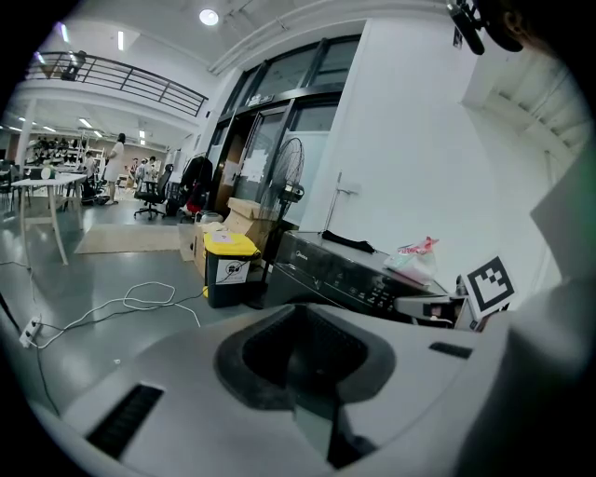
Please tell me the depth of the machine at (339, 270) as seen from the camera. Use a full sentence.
The distance between the lens and the machine at (339, 270) is 38.4 cm.

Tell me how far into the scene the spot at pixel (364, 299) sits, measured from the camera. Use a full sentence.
The spot at pixel (364, 299) lies at roughly 34.3 cm from the camera.

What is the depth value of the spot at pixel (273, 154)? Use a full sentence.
The range from the camera to the spot at pixel (273, 154) is 188.2 cm.

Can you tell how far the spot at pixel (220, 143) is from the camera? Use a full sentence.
The camera sees the spot at pixel (220, 143) at a depth of 289.8 cm.

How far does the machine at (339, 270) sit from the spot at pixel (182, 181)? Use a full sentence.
The real-world distance between the spot at pixel (182, 181) and the machine at (339, 270) is approximately 338.8 cm.

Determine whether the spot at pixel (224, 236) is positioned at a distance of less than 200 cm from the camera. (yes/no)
Yes.

